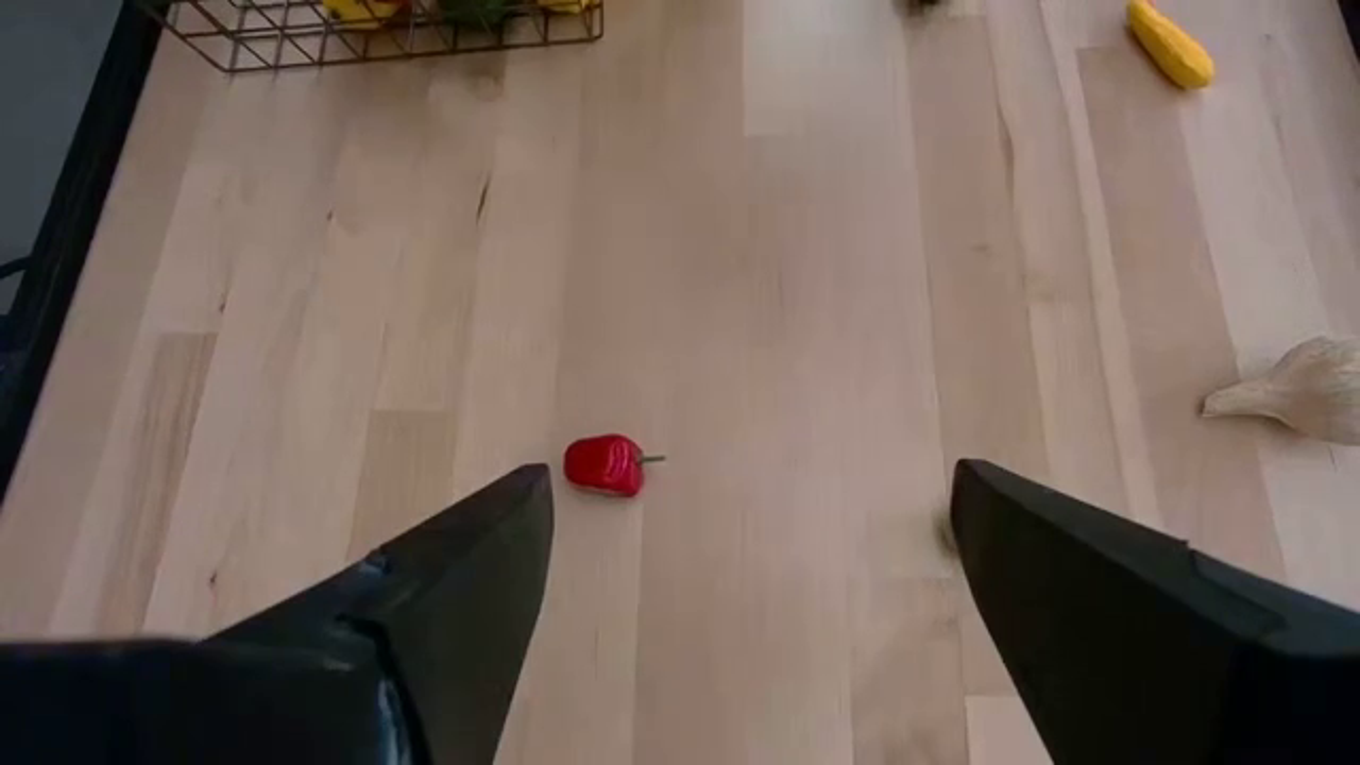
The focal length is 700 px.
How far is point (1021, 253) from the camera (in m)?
0.36
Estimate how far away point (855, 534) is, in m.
0.32
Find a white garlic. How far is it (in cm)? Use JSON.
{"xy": [1305, 394], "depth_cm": 29.9}
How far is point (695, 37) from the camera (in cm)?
41.8
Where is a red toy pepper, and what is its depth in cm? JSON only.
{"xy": [602, 464], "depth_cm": 31.3}
